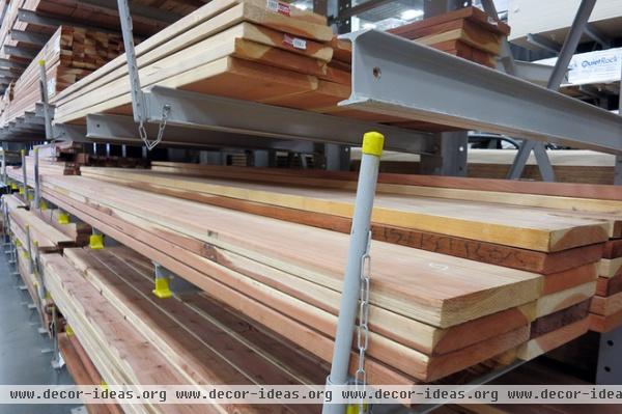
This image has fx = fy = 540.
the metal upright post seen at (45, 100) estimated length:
1.6ft
